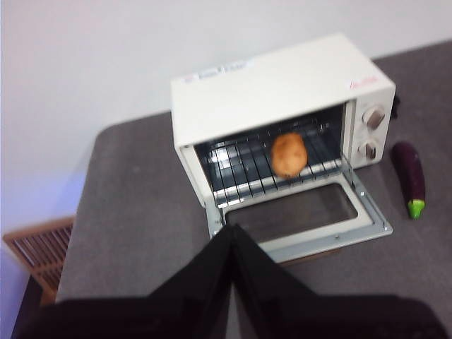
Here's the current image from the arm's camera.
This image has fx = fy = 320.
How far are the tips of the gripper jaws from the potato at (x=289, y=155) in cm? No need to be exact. 43cm
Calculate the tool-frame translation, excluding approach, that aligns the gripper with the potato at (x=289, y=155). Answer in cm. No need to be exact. right 10cm; down 9cm
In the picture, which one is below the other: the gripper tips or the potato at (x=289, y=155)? the gripper tips
